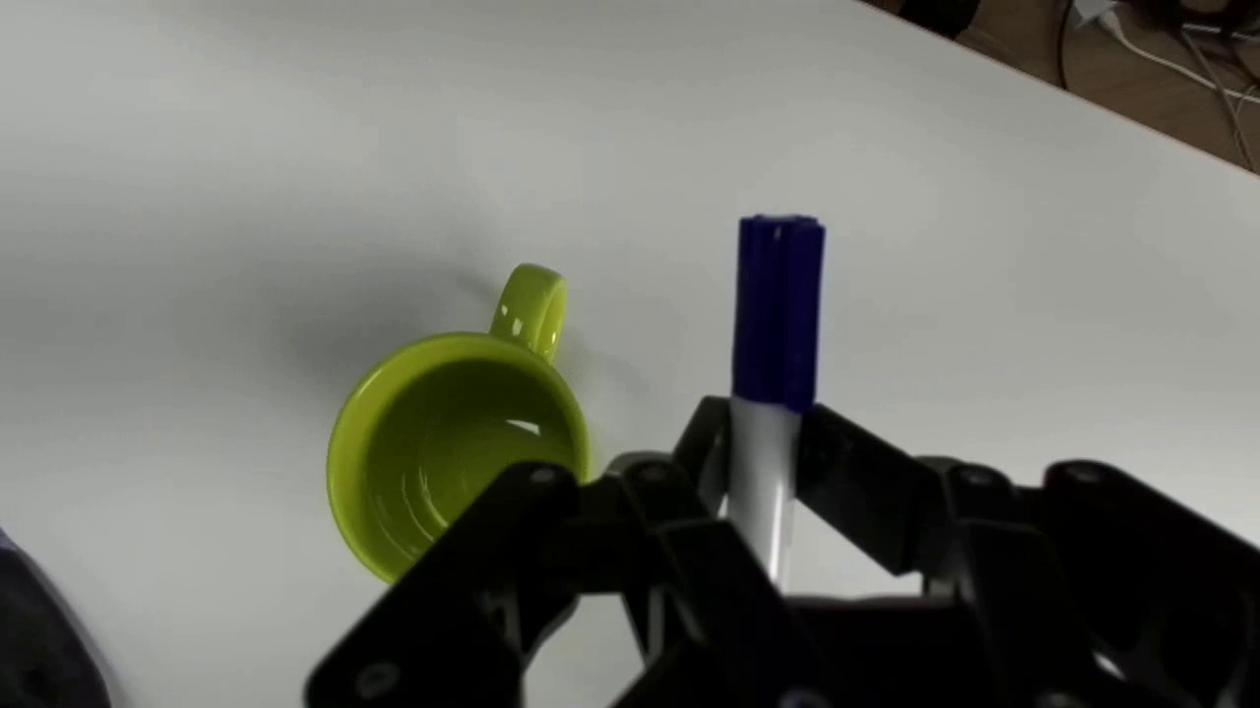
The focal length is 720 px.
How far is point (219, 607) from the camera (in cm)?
31.5
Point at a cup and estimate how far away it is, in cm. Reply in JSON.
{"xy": [347, 461], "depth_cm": 24.0}
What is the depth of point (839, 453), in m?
0.15
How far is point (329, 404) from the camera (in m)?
0.33
